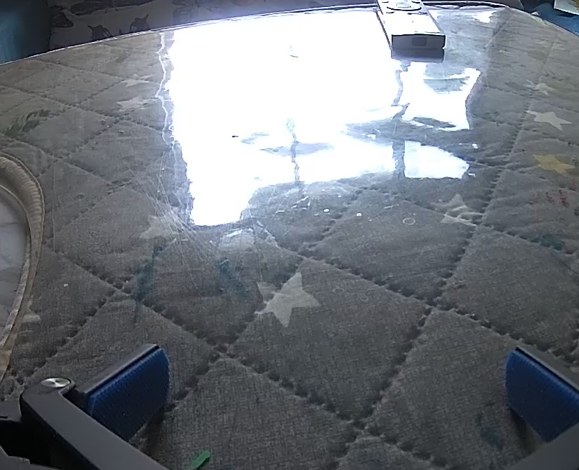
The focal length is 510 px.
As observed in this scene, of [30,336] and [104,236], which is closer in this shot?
[30,336]

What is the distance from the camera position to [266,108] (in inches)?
12.41

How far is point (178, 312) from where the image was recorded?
18.5 cm

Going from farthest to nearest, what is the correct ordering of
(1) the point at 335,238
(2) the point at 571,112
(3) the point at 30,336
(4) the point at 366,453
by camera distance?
(2) the point at 571,112 > (1) the point at 335,238 > (3) the point at 30,336 > (4) the point at 366,453

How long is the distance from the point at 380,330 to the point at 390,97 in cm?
19.4

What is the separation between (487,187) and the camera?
23.7 centimetres

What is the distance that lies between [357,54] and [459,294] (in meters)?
0.26

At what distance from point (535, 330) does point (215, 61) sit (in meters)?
0.32

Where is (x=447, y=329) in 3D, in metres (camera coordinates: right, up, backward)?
(0.054, -0.033, -0.171)

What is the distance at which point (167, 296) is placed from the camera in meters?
0.19

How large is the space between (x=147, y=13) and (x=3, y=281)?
5.070 ft

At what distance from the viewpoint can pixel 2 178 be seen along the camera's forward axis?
0.902 feet

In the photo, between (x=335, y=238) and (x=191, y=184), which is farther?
(x=191, y=184)

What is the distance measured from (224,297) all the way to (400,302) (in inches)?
2.51

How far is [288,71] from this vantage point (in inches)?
14.26

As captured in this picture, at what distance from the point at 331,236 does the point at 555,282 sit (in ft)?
0.30

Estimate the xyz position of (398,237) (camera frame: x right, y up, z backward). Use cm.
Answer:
(4.4, -0.1, -21.1)

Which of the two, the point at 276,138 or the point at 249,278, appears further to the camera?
the point at 276,138

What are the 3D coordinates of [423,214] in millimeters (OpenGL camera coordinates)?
(58, 9, -222)

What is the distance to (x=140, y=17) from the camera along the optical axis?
152.3 centimetres

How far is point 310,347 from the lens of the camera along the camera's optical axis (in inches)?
6.69

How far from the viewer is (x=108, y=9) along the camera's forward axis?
150.3 cm

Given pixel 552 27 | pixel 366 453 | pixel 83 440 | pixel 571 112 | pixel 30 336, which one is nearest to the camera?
pixel 83 440
